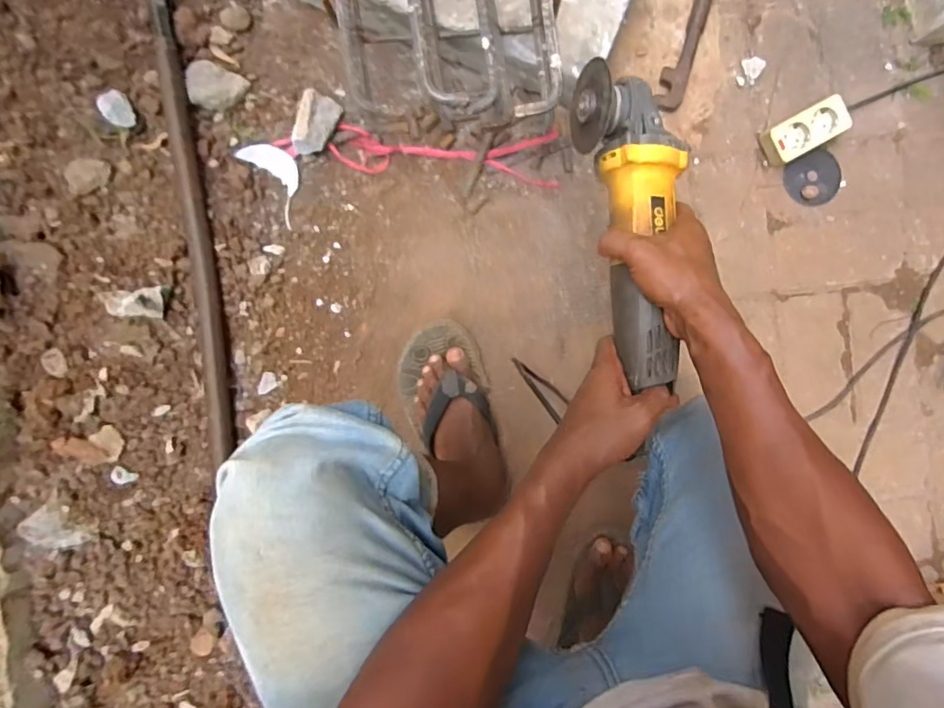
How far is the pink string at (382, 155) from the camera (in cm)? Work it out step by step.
Edges: (274, 140), (551, 153)
Physical span ≈ 37.8 cm
Span in the image = √((551 - 274)² + (153 - 140)²) = 277 px
Focal length ≈ 540 px
Depth = focal length × physical span / span in the image = 540 × 37.8 / 277 = 73.7 cm
